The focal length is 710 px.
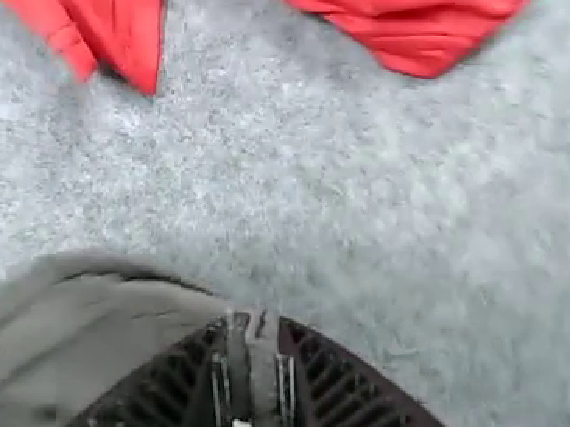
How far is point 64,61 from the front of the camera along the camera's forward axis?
27.3 cm

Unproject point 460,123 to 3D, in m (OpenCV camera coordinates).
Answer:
(0.073, -0.037, 0.294)

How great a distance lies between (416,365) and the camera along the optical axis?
0.960 feet

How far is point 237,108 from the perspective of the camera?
0.282 metres

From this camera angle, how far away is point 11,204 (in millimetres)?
272

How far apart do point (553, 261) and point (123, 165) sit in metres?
0.182

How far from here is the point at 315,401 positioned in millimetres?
105

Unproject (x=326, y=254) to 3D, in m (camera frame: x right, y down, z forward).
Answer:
(0.017, 0.017, 0.287)

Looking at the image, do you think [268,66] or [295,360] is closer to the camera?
[295,360]

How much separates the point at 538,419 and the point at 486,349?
0.125 feet

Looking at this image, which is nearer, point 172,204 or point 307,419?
point 307,419

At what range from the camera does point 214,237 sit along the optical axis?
0.282 meters

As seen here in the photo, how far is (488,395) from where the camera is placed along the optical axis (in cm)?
29.7

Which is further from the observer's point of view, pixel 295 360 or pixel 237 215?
pixel 237 215

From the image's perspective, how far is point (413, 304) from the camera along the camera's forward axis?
0.292 m

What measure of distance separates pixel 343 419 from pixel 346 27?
20.4 centimetres

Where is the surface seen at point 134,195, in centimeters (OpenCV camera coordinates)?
(-5.9, -0.7, 27.8)

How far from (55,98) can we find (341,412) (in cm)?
20.9

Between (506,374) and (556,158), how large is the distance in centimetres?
9.4

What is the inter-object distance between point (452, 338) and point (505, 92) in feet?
0.345

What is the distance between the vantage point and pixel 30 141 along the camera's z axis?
27.2cm
